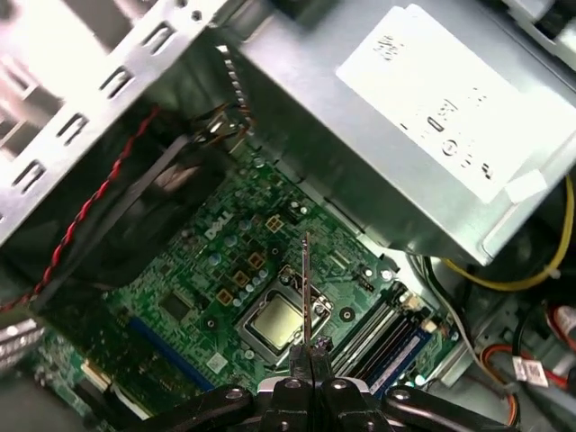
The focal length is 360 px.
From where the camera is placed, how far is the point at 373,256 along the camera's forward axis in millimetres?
280

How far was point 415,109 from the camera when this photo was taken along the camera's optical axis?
0.14 m

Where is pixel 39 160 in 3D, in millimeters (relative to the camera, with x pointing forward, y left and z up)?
(122, 86, 21)

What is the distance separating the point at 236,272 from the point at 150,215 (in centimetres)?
11.7

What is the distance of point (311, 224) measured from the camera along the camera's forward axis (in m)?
0.28

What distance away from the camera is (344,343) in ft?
0.91

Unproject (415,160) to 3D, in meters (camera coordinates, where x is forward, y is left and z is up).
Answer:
(0.139, -0.050, 0.024)

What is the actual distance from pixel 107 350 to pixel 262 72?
191mm

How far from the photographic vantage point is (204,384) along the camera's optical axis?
0.27m

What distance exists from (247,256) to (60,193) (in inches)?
6.38

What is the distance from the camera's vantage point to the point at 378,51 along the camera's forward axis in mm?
140

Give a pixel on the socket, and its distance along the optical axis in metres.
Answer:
[272, 321], 0.272 metres

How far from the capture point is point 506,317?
11.18 inches

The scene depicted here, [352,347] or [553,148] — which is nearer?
[553,148]

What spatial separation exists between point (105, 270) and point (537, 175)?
0.671ft

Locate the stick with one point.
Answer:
(307, 289)

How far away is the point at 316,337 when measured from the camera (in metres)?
0.28

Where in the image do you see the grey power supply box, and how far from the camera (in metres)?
[361, 117], 0.139 metres

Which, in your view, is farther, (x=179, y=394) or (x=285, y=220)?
(x=285, y=220)

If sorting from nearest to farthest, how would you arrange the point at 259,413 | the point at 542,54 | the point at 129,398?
the point at 259,413
the point at 542,54
the point at 129,398
